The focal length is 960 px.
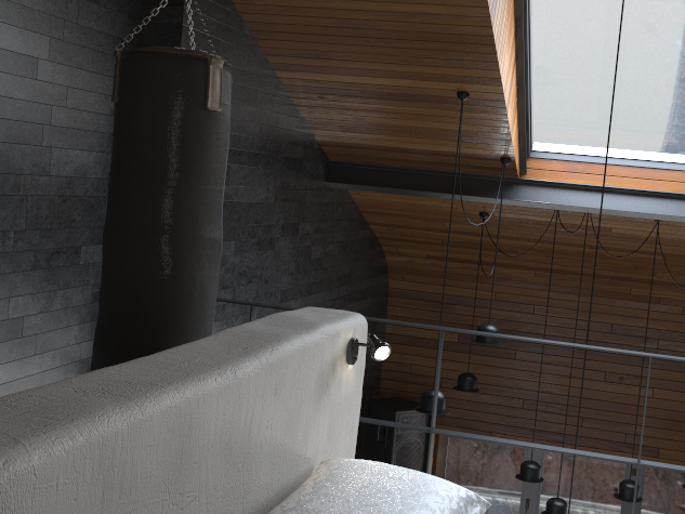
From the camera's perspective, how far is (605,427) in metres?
8.64

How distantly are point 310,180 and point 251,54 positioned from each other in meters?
1.37

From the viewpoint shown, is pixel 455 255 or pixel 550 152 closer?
pixel 550 152

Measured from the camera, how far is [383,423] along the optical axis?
4484 mm

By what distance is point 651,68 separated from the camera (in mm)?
5838

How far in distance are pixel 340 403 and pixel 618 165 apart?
13.5 ft

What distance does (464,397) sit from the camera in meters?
9.01

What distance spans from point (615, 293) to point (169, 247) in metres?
5.80

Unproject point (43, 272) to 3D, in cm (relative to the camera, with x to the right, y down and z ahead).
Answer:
(-124, 6, 409)

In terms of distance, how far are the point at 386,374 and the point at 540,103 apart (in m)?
3.72

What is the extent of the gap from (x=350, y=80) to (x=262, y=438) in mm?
3650

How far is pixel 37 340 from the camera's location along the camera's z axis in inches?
162

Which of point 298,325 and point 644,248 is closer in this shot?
point 298,325

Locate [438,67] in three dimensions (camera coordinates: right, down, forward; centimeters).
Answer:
(54, -106, 531)

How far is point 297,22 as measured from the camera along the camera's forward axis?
515 cm

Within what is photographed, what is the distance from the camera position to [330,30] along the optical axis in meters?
5.17

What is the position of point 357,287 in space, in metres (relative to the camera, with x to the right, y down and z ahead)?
(0.13, 0.25, 8.08)

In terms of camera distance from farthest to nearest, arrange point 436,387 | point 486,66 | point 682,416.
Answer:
point 682,416 > point 486,66 > point 436,387

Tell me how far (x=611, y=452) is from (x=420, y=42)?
16.5 feet

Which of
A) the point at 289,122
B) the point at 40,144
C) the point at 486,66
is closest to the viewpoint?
the point at 40,144

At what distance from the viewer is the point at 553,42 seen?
19.3ft

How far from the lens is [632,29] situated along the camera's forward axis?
5643mm

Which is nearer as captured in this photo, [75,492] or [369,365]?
[75,492]
